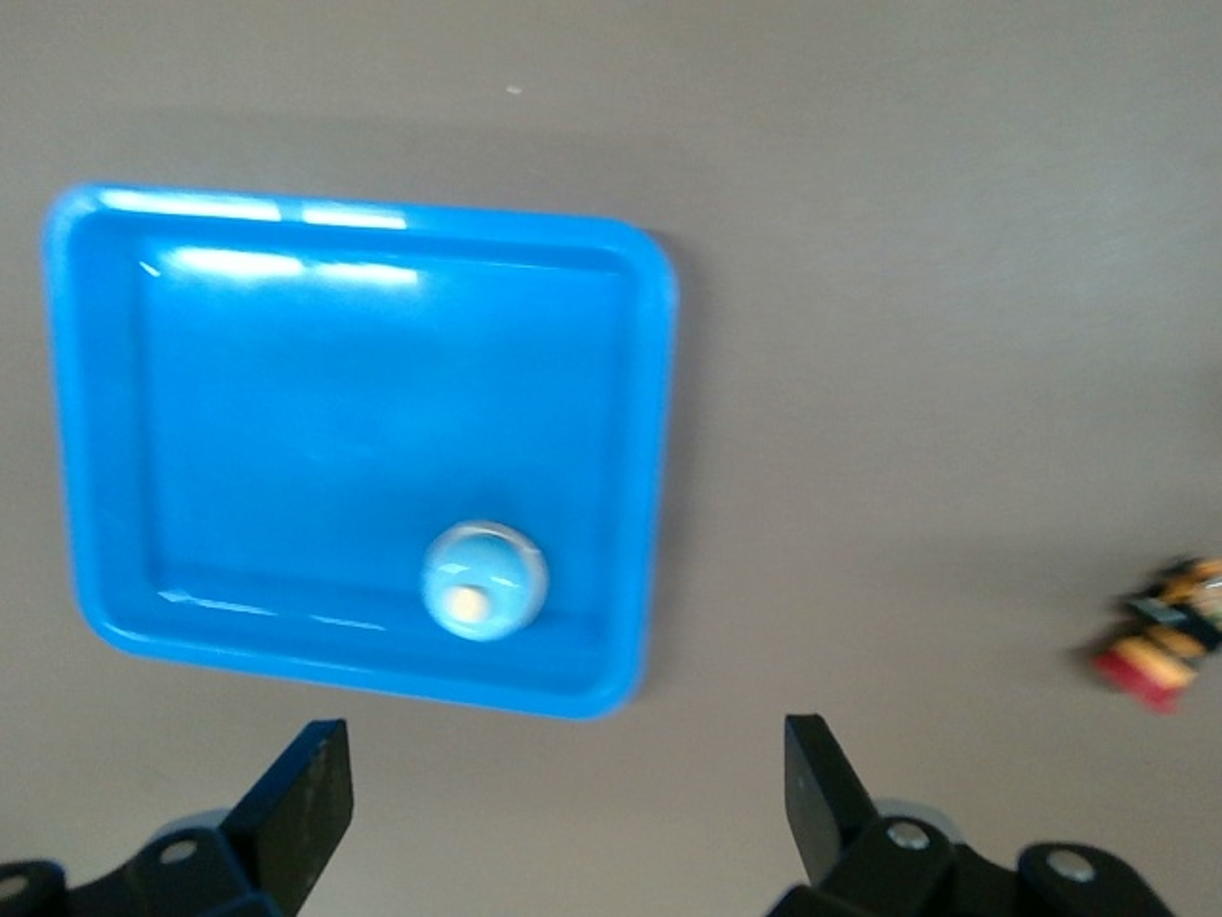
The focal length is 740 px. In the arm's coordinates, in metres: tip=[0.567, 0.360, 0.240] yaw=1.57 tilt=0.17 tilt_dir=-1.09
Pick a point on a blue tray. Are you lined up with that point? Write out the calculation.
Blue tray: pixel (308, 386)
Spot straight below the gripper: (655, 496)
Offset right in the image ≈ -0.197 m
Offset up in the image ≈ 0.053 m
Image right, in the arm's axes = (cos(yaw), sin(yaw)) = (cos(1.57), sin(1.57)) = (0.001, 1.000)
Image up, in the arm's axes = (-sin(yaw), cos(yaw)) = (-1.000, 0.001)
Move = offset right × image right + offset up × image up = -0.197 × (0.001, 1.000) + 0.053 × (-1.000, 0.001) = (-0.053, -0.197) m
New position = tip + move = (0.567, 0.360) + (-0.053, -0.197) = (0.514, 0.163) m
Distance to move = √((-0.053)² + (-0.197)²) = 0.204 m
Lined up (within 0.02 m)? 0.204 ≥ 0.02, so no
